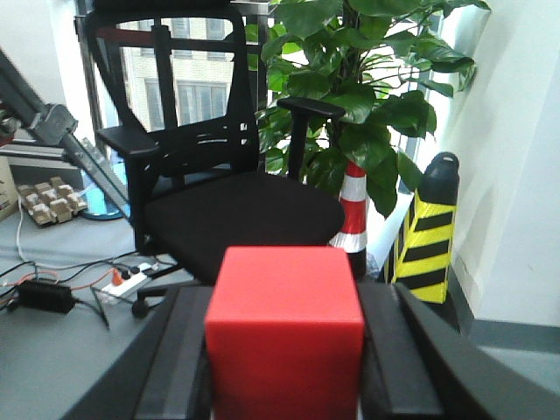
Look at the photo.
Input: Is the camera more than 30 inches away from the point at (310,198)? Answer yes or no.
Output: Yes
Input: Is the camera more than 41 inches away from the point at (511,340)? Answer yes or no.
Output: Yes
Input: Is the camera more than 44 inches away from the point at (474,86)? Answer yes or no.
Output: Yes
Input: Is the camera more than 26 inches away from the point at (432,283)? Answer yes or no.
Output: Yes
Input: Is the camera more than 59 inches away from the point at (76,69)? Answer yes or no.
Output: Yes
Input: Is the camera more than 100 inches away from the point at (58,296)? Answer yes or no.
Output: No
